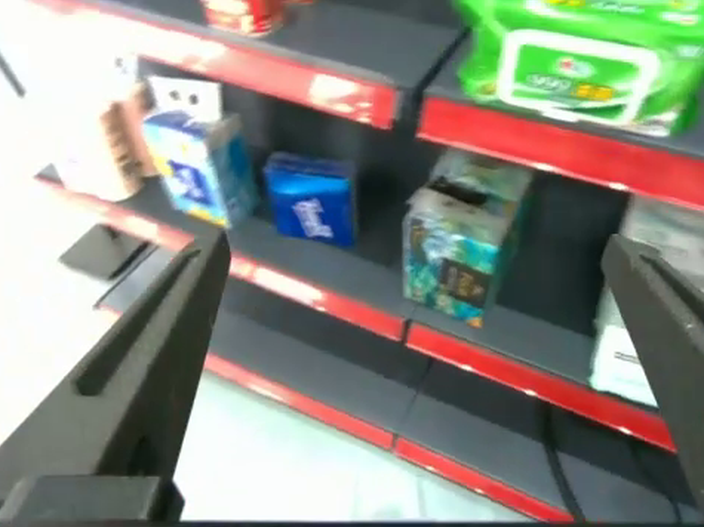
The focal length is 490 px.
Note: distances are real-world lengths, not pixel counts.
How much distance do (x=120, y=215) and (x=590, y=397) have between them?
0.937m

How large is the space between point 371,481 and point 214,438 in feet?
1.345

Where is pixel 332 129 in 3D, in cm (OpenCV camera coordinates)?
(-3.6, -25.9, 96.0)

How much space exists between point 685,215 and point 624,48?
18.54 inches

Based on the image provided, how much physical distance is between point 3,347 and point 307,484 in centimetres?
114.4

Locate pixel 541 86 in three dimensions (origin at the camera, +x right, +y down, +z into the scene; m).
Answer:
(0.160, -0.149, 0.407)

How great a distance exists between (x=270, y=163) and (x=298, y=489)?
750 millimetres

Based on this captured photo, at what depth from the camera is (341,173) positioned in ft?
2.614

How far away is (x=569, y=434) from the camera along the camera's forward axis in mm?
999

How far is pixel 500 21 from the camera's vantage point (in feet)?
1.269

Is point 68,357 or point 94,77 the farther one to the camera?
point 68,357

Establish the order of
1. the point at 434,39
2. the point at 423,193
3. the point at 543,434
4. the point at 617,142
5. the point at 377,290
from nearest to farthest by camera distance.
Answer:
1. the point at 617,142
2. the point at 434,39
3. the point at 423,193
4. the point at 377,290
5. the point at 543,434

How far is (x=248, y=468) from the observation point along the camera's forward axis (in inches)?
46.45

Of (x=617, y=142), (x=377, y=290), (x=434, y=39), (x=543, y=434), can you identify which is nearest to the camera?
(x=617, y=142)

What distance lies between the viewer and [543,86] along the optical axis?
40.6cm

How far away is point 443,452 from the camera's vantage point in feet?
3.254

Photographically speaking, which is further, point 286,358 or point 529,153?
point 286,358

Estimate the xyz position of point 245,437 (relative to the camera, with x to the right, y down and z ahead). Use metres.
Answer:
(-0.263, 0.433, 1.232)

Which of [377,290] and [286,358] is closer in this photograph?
[377,290]

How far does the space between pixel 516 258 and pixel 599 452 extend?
18.57 inches

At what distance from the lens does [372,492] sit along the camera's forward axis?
3.614ft

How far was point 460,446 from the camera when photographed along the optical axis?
0.996 meters

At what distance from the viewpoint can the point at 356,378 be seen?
3.674ft
